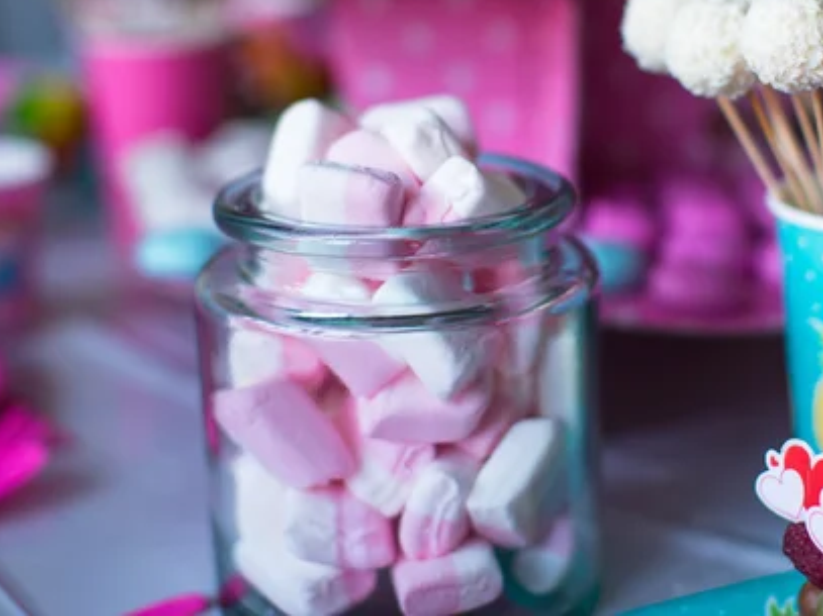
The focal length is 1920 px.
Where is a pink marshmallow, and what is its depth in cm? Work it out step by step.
Location: (284, 433)
Edges: (217, 392), (350, 473)
Apparent span = sqrt((350 - 217)**2 + (473 - 392)**2) = 156 px
Actual span ~ 4.4 cm
Distance from the camera = focal length * actual span / apparent span = 1920 * 4.4 / 156 = 54.2 cm
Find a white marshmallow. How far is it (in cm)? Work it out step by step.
Location: (520, 485)
Edges: (496, 544), (546, 421)
Apparent span = sqrt((546 - 496)**2 + (544 - 421)**2) = 133 px
Actual span ~ 3.8 cm
Distance from the camera = focal length * actual span / apparent span = 1920 * 3.8 / 133 = 54.9 cm
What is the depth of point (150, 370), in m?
0.764
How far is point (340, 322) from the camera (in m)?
0.540
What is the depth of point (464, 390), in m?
0.544
